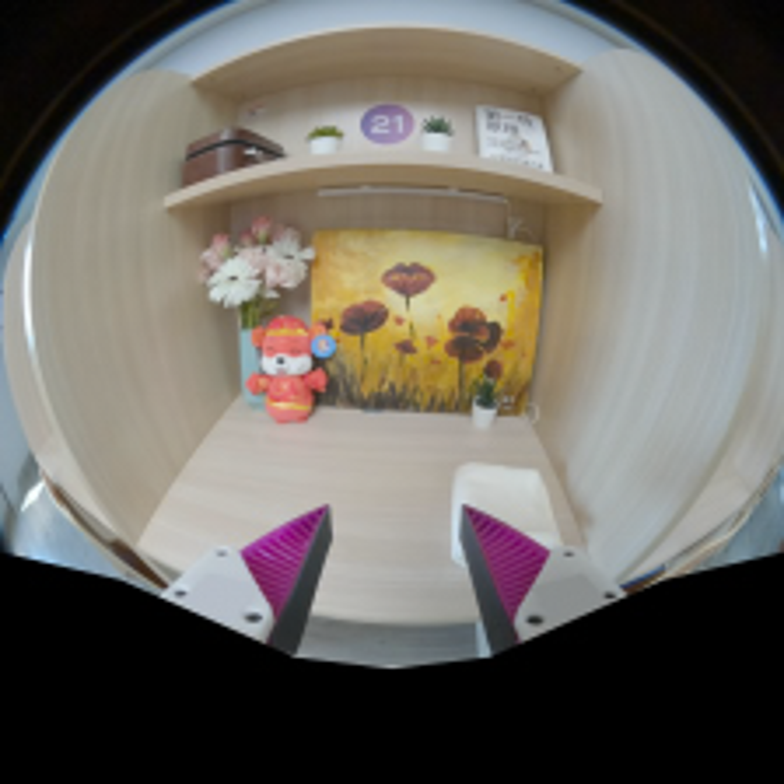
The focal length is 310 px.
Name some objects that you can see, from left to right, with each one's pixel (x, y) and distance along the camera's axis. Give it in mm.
- light blue vase: [246, 355]; 607 mm
- pink and white flowers: [267, 260]; 511 mm
- red plush toy: [288, 379]; 604 mm
- small potted plant: [323, 138]; 360 mm
- yellow flower painting: [414, 320]; 617 mm
- small potted plant: [484, 393]; 628 mm
- white cloth: [516, 498]; 456 mm

